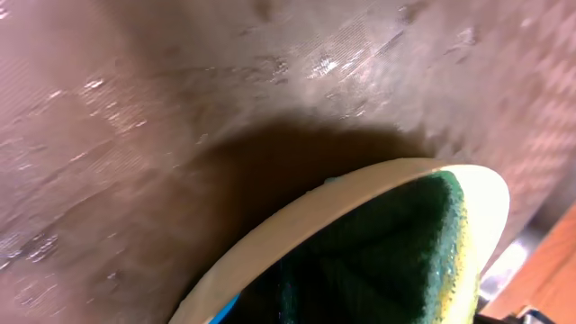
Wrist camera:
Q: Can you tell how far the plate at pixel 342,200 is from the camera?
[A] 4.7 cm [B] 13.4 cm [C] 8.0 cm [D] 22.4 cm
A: [C] 8.0 cm
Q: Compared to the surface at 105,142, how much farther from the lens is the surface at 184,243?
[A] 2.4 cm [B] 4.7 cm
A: [A] 2.4 cm
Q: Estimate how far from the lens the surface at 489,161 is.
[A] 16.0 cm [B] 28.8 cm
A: [A] 16.0 cm
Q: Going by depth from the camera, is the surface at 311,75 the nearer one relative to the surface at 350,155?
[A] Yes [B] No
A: [A] Yes
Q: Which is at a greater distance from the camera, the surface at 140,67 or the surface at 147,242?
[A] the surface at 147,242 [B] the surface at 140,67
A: [A] the surface at 147,242
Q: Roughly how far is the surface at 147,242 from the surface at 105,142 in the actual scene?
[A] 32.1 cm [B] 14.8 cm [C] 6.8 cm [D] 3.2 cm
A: [D] 3.2 cm
